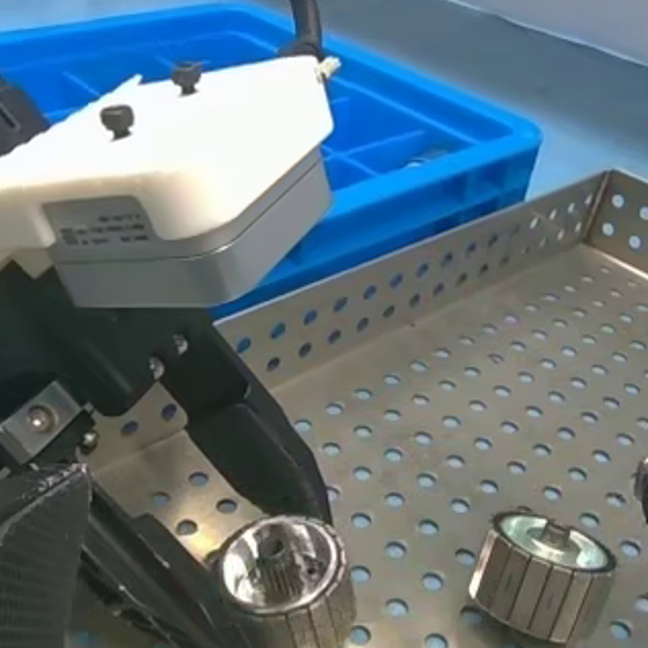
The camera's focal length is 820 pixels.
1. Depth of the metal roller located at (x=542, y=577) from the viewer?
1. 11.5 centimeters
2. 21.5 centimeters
2. 21.5 centimeters
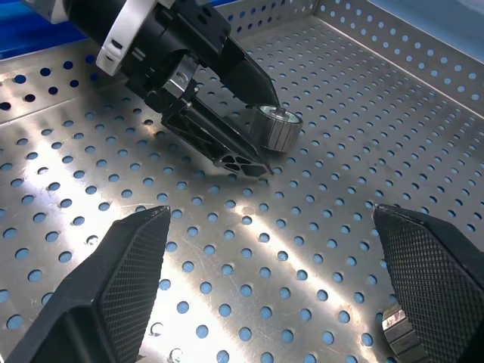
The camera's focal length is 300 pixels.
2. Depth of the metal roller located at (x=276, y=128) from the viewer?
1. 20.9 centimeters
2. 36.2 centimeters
1. 20.9 centimeters
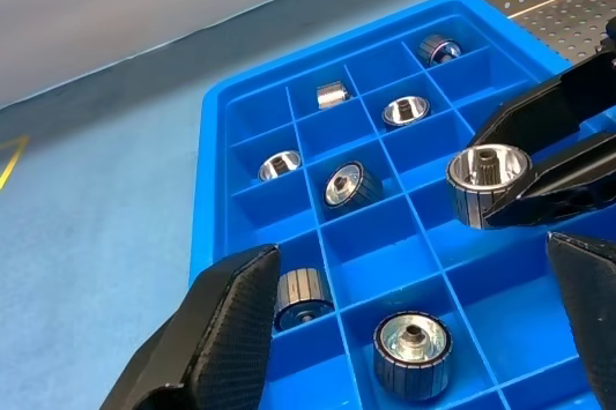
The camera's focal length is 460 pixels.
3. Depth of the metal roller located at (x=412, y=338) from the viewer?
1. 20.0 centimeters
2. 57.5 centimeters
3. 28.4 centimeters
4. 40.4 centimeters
1. 20.0 centimeters
